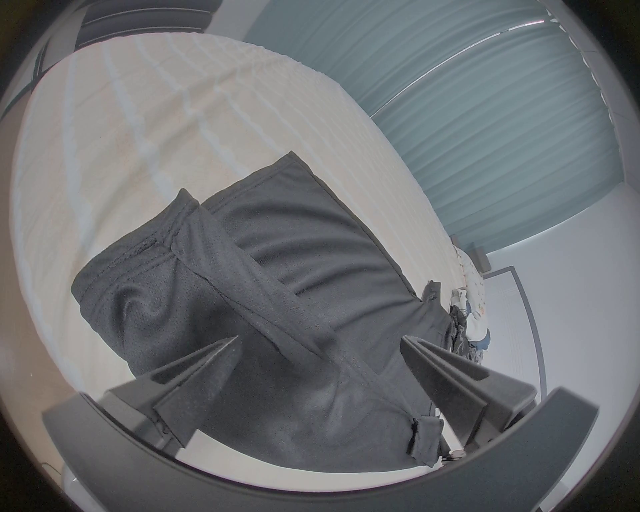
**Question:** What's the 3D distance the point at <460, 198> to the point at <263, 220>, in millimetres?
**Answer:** 1754 mm

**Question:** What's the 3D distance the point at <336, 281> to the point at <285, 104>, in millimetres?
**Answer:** 367 mm

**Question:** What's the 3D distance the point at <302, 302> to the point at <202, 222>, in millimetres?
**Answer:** 110 mm

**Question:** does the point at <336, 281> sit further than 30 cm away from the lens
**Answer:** no

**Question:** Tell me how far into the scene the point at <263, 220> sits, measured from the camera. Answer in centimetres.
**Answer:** 15.9 cm

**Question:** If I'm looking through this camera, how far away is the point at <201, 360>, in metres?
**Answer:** 0.061 m

